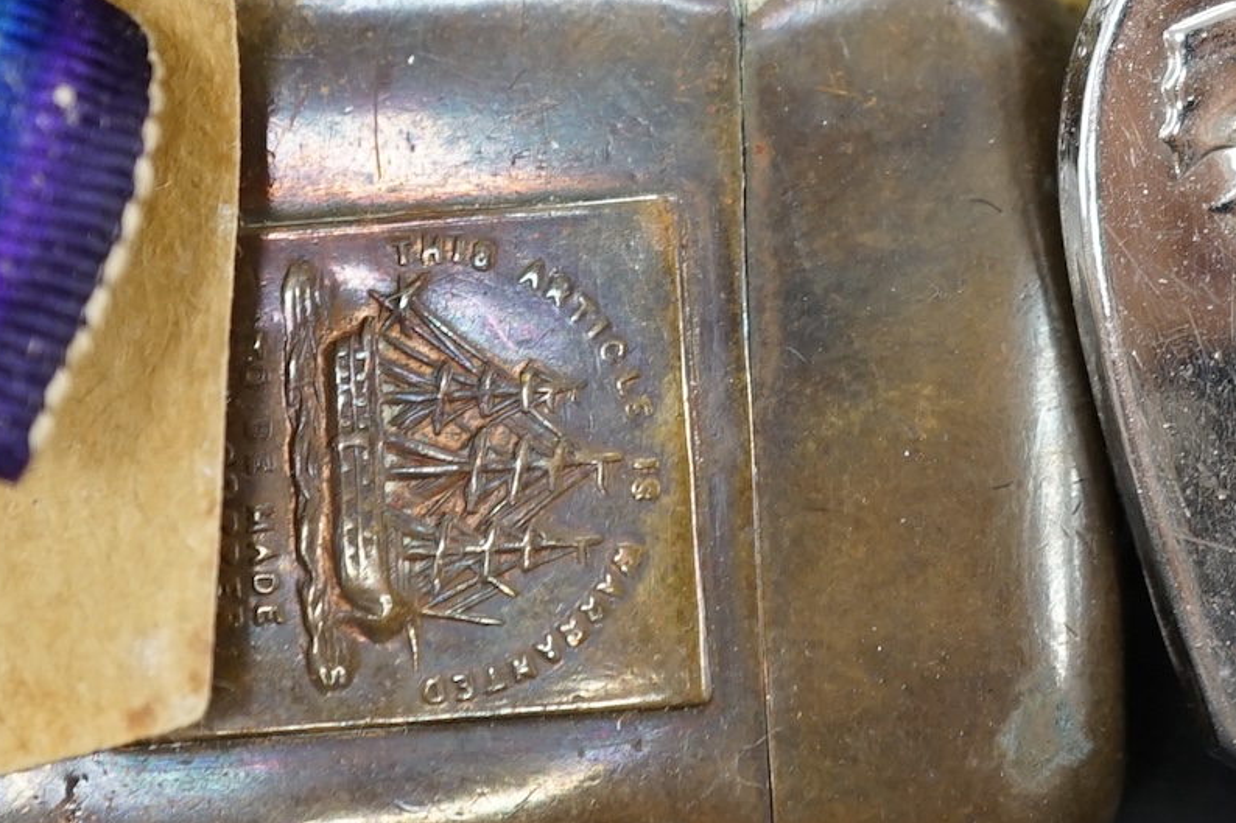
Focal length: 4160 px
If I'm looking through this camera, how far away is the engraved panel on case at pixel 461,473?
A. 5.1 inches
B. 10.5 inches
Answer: A
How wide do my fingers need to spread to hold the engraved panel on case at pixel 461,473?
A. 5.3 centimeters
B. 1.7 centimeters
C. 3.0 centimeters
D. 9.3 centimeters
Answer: B
